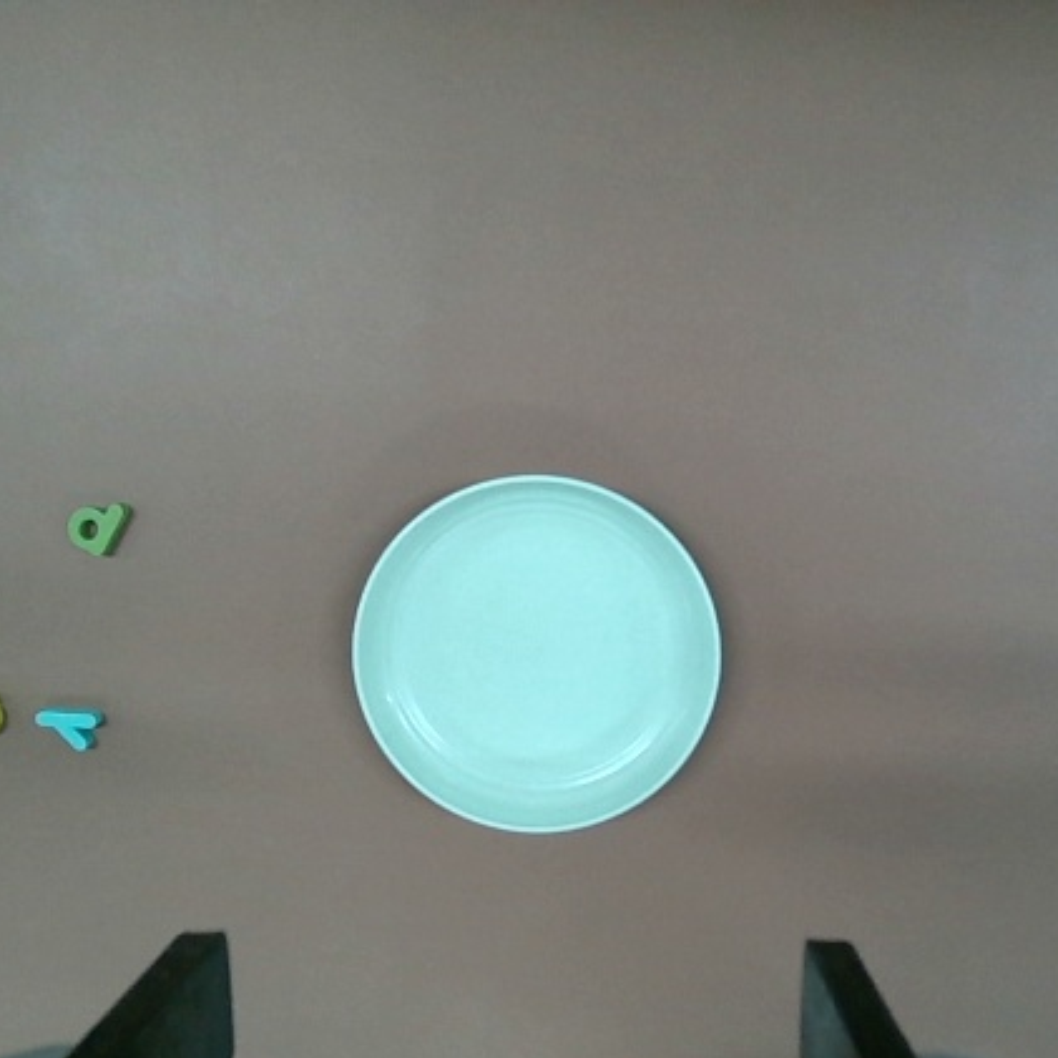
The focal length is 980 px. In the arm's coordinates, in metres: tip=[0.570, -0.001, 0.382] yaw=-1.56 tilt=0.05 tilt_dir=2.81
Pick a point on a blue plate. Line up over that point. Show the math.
Blue plate: at (536, 627)
Where the gripper would land: (575, 601)
Offset right in the picture ≈ -0.021 m
Offset up in the picture ≈ -0.014 m
Picture right, in the arm's axes = (cos(yaw), sin(yaw)) = (cos(-1.56), sin(-1.56)) = (0.011, -1.000)
Picture up, in the arm's axes = (-sin(yaw), cos(yaw)) = (1.000, 0.011)
Move = offset right · picture right + offset up · picture up = -0.021 · (0.011, -1.000) + (-0.014) · (1.000, 0.011) = (-0.014, 0.021) m
Goal = tip + move = (0.570, -0.001) + (-0.014, 0.021) = (0.556, 0.020) m
Distance to move = √((-0.014)² + 0.021²) = 0.025 m
Lined up already (within 0.02 m)? 0.025 ≥ 0.02, so no
